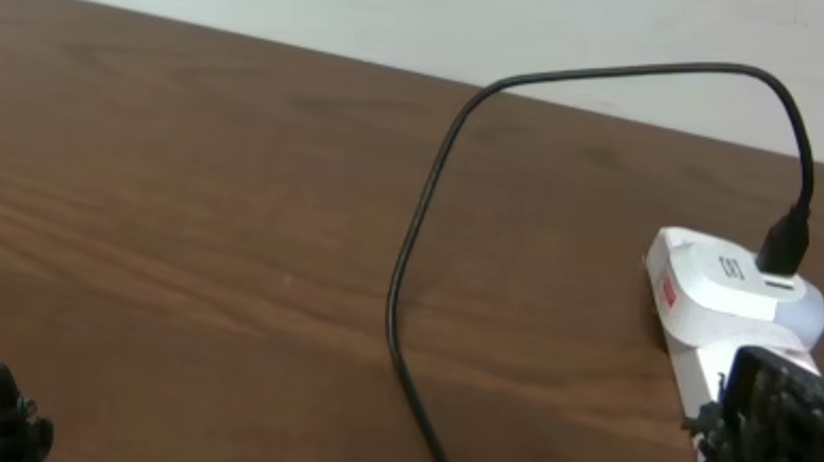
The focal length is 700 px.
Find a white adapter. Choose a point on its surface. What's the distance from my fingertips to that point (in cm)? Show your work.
Where the fingertips would meet: at (356, 425), depth ~ 9.5 cm
White adapter: at (733, 309), depth ~ 31.8 cm
Forward = object depth - fingertip depth = 31.8 - 9.5 = 22.3 cm
Right of the fingertips ~ 17.3 cm
Down from the fingertips ~ 2.9 cm
Distance = sqrt(forward**2 + right**2 + down**2) = sqrt(22.3**2 + 17.3**2 + 2.9**2) = 28.4 cm
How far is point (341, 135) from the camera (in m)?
0.49
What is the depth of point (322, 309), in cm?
34.2
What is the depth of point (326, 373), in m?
0.31
